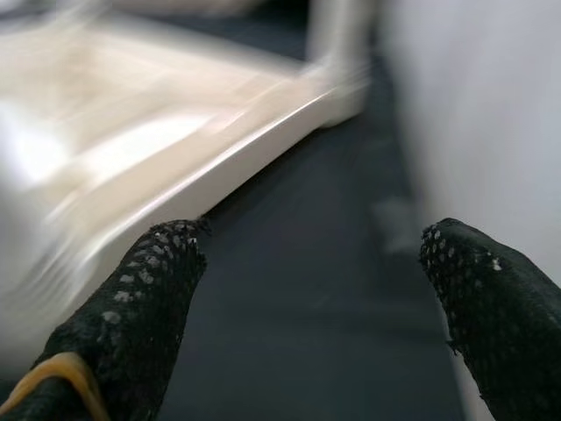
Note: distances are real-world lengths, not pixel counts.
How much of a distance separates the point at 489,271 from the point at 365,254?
23.1 cm

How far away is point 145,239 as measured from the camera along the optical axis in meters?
0.08

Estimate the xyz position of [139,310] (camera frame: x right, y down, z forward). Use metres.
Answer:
(-0.026, 0.019, 0.064)

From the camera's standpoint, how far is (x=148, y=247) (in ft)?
0.25

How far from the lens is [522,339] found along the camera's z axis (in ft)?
0.21

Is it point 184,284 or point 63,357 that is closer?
point 63,357

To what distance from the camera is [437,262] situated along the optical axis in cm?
9.1

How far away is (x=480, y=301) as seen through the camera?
7.4 centimetres

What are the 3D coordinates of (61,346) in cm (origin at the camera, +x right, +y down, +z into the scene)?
(-3.5, 2.2, 5.7)

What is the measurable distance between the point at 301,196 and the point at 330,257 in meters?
0.09

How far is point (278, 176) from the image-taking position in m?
0.38

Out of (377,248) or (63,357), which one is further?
(377,248)

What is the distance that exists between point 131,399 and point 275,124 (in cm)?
31.2

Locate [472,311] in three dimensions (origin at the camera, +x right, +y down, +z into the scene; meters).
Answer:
(0.041, 0.023, 0.077)

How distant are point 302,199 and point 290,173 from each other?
0.04 m

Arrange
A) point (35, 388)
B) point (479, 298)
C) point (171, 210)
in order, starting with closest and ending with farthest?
point (35, 388), point (479, 298), point (171, 210)

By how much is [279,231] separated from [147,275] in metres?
0.25

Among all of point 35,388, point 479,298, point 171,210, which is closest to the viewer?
point 35,388

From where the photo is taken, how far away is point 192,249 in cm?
9.0

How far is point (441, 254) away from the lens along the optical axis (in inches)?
3.50

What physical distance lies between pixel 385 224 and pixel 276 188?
0.11m

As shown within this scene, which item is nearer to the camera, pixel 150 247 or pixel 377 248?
pixel 150 247

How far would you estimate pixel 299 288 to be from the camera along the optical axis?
0.27 meters
